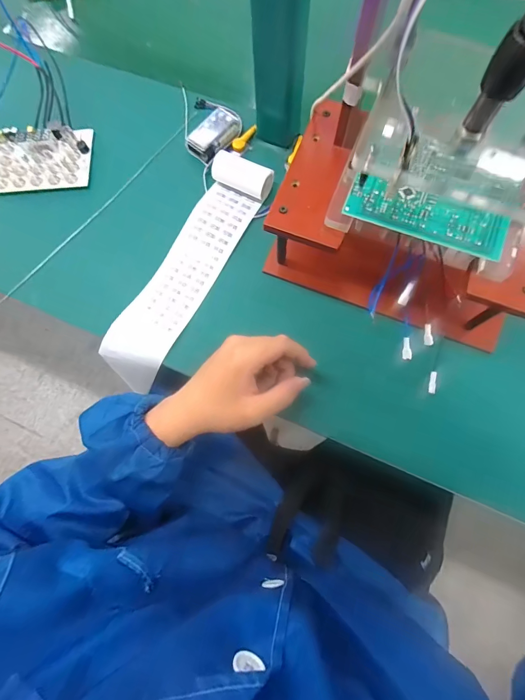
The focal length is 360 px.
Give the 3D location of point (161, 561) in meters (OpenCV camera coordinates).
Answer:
(-0.087, 0.183, 0.310)

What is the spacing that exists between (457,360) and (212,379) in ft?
1.01

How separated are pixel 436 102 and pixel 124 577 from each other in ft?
1.42

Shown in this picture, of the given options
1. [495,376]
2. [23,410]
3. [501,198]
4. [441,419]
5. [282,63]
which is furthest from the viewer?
[23,410]

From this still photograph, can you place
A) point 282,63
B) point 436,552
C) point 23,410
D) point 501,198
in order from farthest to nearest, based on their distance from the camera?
point 23,410, point 436,552, point 282,63, point 501,198

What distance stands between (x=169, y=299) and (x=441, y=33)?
1.050 ft

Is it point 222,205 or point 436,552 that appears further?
point 436,552

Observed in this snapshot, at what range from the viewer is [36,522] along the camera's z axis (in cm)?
31.2

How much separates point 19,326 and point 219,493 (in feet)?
3.71

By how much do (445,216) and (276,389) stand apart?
7.84 inches

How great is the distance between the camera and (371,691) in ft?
0.71

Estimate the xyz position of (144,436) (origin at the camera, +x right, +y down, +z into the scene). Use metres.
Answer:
(-0.105, 0.077, 0.319)

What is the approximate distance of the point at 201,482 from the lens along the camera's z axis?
43.7 centimetres

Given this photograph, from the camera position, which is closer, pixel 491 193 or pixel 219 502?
pixel 491 193

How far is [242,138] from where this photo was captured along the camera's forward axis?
17.64 inches

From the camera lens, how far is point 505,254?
0.913ft

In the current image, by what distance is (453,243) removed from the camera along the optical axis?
0.937 feet

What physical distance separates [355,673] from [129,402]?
0.886 ft

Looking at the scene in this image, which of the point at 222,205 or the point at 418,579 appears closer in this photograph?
the point at 222,205

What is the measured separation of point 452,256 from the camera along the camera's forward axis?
37.1 cm

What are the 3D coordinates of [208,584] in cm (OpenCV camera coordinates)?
(-4.6, 20.0, 30.5)

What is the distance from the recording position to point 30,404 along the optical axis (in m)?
1.15

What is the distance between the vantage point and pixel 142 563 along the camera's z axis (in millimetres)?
286
